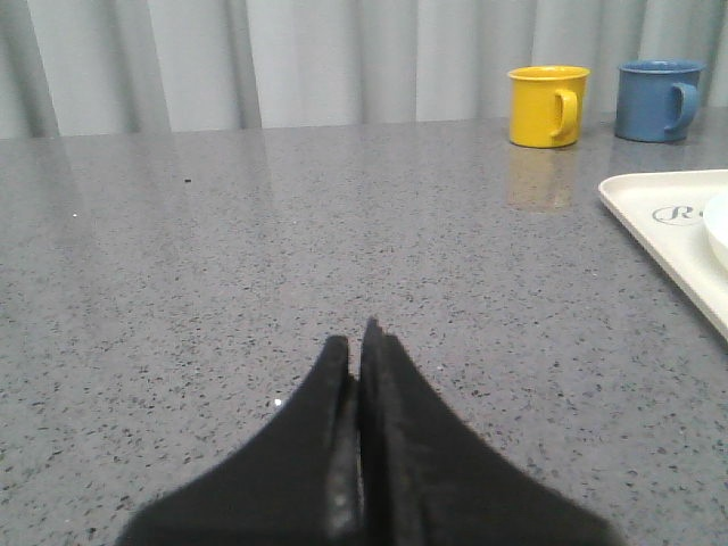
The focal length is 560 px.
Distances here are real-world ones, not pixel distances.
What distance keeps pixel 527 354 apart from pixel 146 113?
2.080ft

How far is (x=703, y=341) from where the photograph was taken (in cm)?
25.1

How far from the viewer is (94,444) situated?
0.22 meters

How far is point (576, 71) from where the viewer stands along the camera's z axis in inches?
22.36

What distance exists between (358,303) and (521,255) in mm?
111

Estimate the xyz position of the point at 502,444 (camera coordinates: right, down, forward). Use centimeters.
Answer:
(4.9, 7.1, 20.2)

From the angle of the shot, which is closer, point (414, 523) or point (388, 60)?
point (414, 523)

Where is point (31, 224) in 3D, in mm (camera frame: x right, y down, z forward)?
(-262, -18, 442)

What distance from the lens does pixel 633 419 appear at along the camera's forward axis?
0.690ft

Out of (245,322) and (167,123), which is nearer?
(245,322)

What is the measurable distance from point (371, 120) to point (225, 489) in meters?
0.69

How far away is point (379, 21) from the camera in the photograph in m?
0.67

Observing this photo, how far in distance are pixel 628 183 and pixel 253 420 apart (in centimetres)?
33.4

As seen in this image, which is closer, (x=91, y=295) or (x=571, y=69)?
(x=91, y=295)

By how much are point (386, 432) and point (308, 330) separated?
20.1 centimetres

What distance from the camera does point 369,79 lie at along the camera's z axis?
70.3 centimetres

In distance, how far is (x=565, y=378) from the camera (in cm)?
23.4

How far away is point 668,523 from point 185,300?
0.25 m

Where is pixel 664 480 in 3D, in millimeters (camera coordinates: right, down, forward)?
(98, 76, 183)

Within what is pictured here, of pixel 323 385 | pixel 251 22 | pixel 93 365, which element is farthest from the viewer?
pixel 251 22

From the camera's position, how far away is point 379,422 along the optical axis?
0.293 feet

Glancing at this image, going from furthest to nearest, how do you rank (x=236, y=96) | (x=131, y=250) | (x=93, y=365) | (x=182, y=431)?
(x=236, y=96) > (x=131, y=250) > (x=93, y=365) > (x=182, y=431)

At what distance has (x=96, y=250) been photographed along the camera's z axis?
15.26 inches
